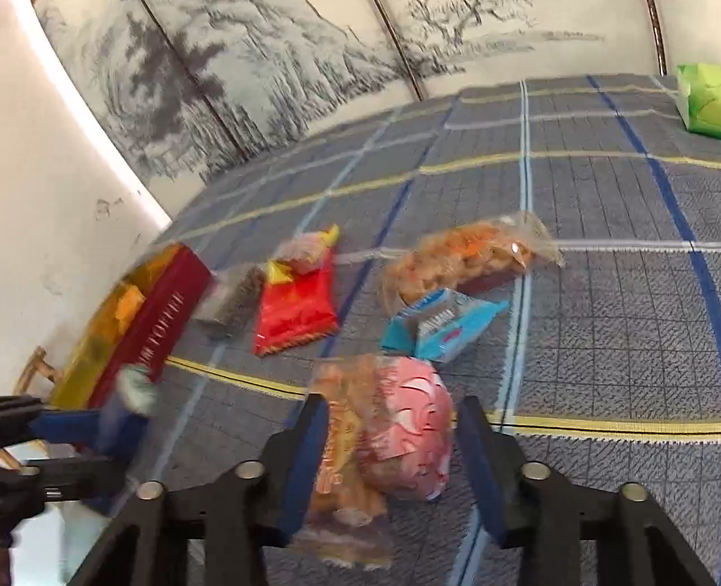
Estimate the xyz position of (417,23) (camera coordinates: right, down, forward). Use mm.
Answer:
(93, -514, 509)

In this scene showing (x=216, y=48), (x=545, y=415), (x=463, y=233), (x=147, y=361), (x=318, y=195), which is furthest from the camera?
(x=216, y=48)

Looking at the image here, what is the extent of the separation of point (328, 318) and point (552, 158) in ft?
0.711

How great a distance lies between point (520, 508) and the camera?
0.059 meters

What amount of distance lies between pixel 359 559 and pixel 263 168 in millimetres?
646

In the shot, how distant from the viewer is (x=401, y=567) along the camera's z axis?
3.91 inches

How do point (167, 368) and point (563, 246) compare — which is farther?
point (167, 368)

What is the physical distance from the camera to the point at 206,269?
1.154 feet

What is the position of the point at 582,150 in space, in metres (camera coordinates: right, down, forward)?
(0.180, -0.122, 0.229)

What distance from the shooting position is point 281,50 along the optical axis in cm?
61.9

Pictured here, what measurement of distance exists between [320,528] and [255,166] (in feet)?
2.288

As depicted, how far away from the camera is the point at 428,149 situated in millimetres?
342

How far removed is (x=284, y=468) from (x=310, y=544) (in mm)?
68

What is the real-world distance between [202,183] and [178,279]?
2.658 feet

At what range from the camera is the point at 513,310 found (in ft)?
0.522

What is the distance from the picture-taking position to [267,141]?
81.6cm

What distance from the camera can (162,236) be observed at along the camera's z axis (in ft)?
2.240

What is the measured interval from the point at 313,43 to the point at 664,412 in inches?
31.29

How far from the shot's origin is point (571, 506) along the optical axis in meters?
0.053

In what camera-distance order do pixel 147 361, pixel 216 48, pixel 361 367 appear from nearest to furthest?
pixel 361 367 < pixel 147 361 < pixel 216 48

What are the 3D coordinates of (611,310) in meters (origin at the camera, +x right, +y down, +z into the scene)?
(0.116, 0.007, 0.131)

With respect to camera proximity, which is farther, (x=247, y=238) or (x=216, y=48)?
(x=216, y=48)

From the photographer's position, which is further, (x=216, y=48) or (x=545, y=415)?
(x=216, y=48)
